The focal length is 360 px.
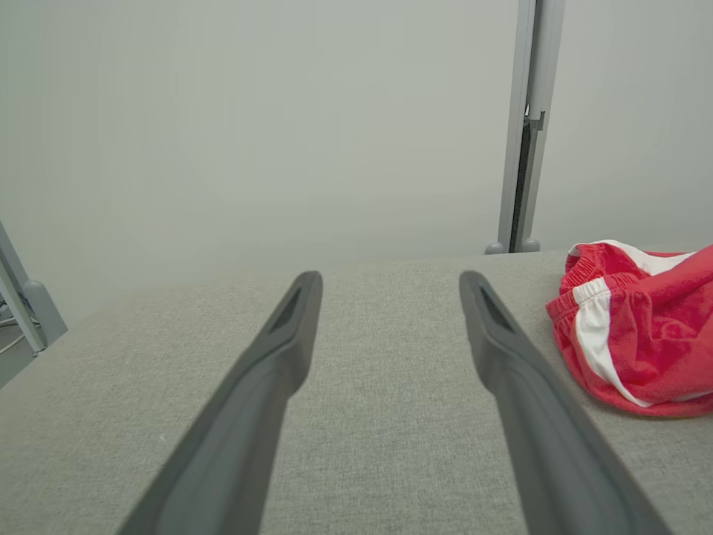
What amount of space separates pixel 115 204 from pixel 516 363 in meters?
0.900

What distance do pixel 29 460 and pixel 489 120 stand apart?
744 mm

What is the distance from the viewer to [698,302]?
0.243 meters

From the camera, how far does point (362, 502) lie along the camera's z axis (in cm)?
19.3

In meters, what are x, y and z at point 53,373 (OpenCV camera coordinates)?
(-0.271, 0.095, 0.343)

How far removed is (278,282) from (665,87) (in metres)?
0.783

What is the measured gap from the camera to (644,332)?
221 mm

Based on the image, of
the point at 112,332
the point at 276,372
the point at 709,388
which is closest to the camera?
the point at 276,372

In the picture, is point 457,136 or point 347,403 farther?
point 457,136

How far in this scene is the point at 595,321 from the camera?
0.227m

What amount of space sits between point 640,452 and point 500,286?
208mm

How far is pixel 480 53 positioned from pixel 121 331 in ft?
2.207

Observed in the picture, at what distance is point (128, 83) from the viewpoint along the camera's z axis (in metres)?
0.684

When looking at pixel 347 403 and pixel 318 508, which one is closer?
pixel 318 508

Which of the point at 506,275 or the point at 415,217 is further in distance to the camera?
the point at 415,217

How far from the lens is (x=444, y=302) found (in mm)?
359

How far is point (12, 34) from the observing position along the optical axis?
662 mm

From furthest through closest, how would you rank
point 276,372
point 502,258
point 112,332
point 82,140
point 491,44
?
1. point 82,140
2. point 491,44
3. point 502,258
4. point 112,332
5. point 276,372

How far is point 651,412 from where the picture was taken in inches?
8.02

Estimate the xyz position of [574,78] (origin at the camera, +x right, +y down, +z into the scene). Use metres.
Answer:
(0.401, -0.352, 0.617)

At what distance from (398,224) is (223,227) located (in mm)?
369

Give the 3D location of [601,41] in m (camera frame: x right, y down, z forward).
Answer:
(0.433, -0.405, 0.585)

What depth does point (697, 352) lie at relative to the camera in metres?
0.197
